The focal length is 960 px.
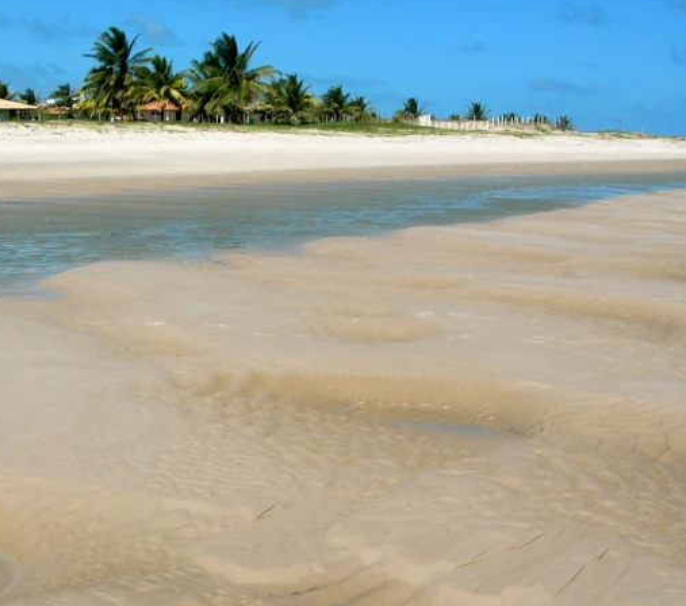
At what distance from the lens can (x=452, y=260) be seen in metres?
9.36

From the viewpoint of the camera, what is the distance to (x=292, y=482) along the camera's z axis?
150 inches

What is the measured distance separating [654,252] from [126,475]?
7.61 metres

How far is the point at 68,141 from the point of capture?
29.2m

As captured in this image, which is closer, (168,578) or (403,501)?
(168,578)

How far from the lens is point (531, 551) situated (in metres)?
3.18

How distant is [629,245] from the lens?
10639 mm

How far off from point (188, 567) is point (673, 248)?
8.55 metres

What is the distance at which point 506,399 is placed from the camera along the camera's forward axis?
4923mm

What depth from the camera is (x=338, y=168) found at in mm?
27513

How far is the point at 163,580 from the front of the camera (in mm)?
3005

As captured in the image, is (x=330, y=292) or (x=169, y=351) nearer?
(x=169, y=351)

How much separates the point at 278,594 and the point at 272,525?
462 mm

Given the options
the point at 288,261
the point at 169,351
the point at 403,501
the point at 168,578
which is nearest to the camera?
the point at 168,578

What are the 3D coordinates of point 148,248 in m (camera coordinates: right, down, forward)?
(-2.07, -0.58, 10.32)

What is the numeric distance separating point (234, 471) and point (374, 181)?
19982mm

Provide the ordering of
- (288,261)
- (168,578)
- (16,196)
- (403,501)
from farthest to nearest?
(16,196) > (288,261) > (403,501) > (168,578)

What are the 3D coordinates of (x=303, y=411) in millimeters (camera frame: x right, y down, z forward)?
(-195, 542, 4773)

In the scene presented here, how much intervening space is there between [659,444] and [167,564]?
233cm

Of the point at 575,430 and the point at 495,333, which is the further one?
the point at 495,333

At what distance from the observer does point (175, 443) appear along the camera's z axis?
4.20 m

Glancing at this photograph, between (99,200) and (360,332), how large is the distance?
1140cm

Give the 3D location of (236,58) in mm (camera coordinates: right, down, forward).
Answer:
(-5793, -13228, 52918)
